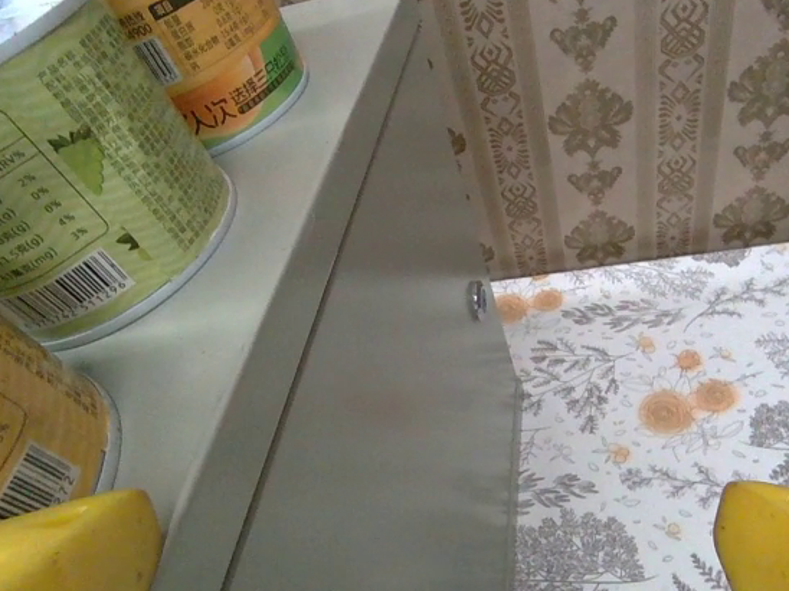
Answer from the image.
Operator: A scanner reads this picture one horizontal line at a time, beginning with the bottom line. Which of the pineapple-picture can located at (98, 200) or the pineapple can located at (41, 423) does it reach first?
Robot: the pineapple can
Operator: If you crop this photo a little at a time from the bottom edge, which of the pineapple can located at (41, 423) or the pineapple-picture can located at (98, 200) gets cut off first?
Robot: the pineapple can
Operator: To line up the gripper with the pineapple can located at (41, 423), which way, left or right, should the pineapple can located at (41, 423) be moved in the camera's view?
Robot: right
